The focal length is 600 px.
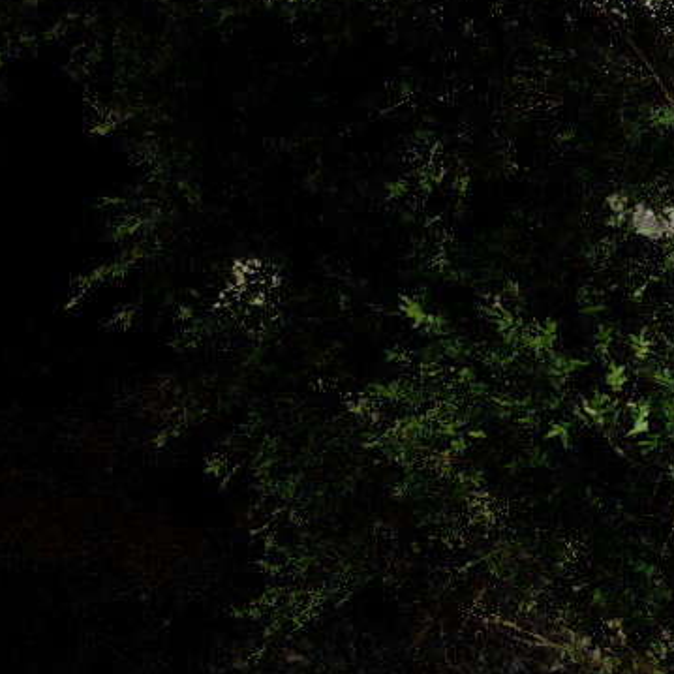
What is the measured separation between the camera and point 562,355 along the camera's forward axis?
1862 millimetres

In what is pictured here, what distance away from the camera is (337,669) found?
780cm

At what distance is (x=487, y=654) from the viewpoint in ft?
30.8

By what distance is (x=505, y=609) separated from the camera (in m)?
10.6

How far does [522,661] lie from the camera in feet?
31.6

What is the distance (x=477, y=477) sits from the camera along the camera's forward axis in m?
1.93

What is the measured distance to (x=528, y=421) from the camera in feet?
6.72

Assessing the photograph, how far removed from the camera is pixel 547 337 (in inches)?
72.7
